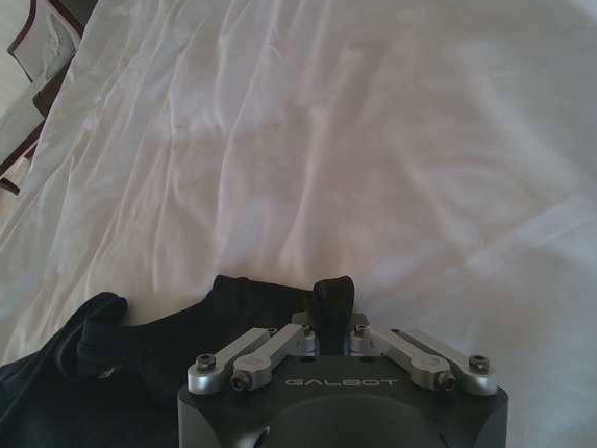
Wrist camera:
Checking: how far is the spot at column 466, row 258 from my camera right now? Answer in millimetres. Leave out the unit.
205
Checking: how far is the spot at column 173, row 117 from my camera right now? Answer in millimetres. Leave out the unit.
508
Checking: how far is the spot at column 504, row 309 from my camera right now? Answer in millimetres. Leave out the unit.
182
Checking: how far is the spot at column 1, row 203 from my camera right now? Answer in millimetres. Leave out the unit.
3772
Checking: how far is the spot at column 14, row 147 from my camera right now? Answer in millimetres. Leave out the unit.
3085
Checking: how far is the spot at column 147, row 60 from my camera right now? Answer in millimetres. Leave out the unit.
649
